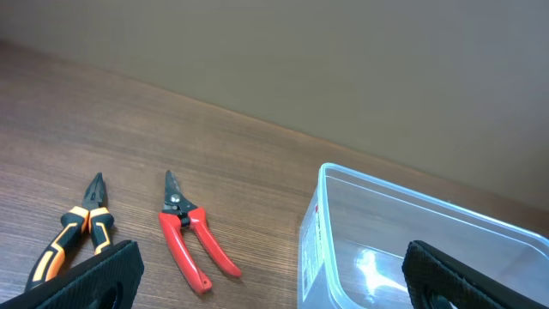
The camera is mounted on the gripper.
Question: If you stood where the camera is, facing the same way, which way, left or right, would you turn your head to look straight at the container @ column 366, row 215?
Answer: right

Question: Is the claim 'the red-handled pliers @ column 182, row 214 is not on the right side of the photo' correct?
Answer: yes

Question: After rotating the image 360 degrees, does the red-handled pliers @ column 182, row 214 appear to the left of the yellow-handled pliers @ column 90, row 215?
Answer: no

